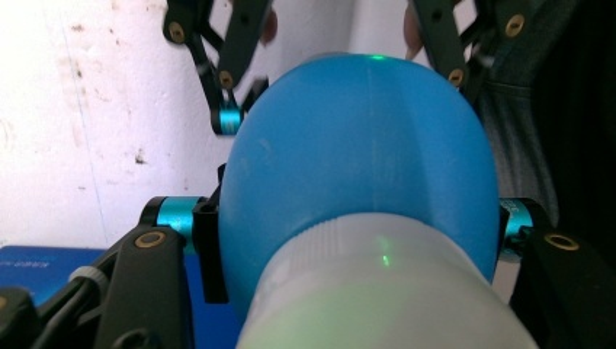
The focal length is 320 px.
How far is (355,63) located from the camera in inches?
3.38

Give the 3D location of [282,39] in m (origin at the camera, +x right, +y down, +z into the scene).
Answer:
(-0.019, -0.098, 0.230)

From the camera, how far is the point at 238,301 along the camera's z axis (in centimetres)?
8.8

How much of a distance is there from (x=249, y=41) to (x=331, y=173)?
0.08 metres

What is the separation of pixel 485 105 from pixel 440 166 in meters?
0.34

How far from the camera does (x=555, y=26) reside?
0.30m

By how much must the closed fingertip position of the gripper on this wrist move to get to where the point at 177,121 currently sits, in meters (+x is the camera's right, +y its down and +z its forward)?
(-0.112, -0.049, 0.133)

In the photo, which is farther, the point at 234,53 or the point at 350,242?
the point at 234,53

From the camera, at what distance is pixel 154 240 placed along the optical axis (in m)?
0.09

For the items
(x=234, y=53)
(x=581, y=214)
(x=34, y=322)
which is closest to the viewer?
(x=34, y=322)

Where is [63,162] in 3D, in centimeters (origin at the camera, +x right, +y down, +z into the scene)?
(-20.0, -1.0, 25.5)

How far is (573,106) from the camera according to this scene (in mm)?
290

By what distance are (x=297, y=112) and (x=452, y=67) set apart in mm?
76

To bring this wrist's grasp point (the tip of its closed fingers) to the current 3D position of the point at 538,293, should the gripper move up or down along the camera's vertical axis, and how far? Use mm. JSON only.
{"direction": "down", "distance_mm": 21}

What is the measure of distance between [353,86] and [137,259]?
0.07 m

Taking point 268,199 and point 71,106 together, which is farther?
point 71,106

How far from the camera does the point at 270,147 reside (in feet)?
0.27

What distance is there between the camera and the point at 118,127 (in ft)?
0.81

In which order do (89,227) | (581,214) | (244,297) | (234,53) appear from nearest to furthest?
1. (244,297)
2. (234,53)
3. (89,227)
4. (581,214)

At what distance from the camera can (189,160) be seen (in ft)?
0.84

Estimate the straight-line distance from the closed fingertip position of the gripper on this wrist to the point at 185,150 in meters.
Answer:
0.18

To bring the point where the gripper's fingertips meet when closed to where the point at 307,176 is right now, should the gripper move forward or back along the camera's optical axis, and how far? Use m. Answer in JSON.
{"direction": "back", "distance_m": 0.035}

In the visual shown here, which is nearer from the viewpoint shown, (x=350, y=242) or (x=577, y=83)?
(x=350, y=242)

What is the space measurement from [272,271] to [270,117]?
41 millimetres

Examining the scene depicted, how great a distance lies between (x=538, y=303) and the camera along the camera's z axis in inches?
2.96

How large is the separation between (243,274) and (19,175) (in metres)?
0.28

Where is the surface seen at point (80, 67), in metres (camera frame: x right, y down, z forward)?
(-0.169, -0.079, 0.232)
